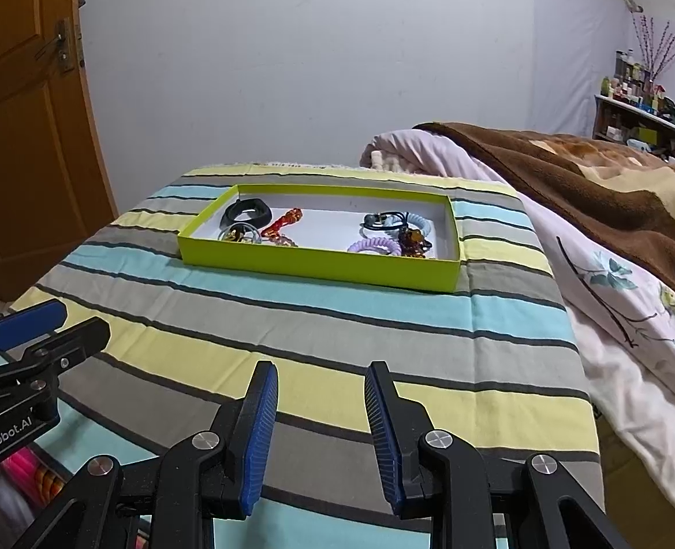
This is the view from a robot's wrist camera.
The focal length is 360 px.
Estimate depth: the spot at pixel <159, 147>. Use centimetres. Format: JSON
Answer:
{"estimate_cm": 125.2}
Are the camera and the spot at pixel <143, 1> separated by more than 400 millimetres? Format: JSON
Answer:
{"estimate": true}
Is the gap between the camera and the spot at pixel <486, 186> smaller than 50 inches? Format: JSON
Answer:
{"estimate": true}
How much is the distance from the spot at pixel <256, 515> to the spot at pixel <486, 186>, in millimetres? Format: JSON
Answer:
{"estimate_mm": 527}
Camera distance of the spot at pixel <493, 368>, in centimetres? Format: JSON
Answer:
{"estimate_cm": 23.3}
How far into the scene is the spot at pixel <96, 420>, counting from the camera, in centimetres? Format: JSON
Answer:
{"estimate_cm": 19.1}
